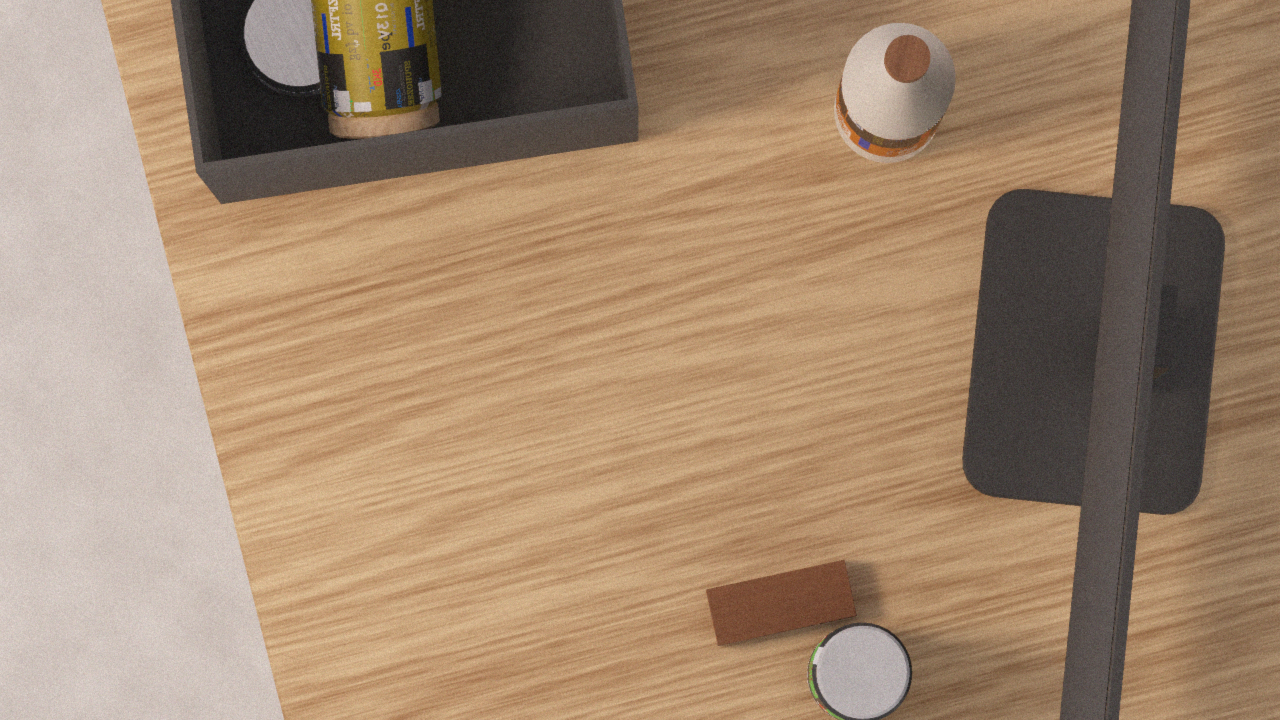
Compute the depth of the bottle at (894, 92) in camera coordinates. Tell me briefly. 3.65 meters.
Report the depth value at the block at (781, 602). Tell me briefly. 3.84 meters or so.
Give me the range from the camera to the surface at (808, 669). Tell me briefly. 3.83 meters from the camera.
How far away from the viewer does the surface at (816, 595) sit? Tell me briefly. Somewhere near 3.84 meters.
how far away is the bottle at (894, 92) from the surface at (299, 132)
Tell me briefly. About 0.47 meters apart.
